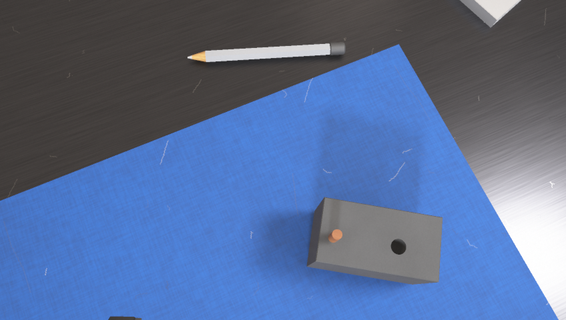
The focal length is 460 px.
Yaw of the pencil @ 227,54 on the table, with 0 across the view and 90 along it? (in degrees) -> about 6°
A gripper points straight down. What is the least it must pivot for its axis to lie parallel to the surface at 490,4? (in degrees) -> about 90°
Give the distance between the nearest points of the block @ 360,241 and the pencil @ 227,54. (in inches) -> about 5.0 inches
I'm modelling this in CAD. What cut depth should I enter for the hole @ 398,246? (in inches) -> about 0.4 inches
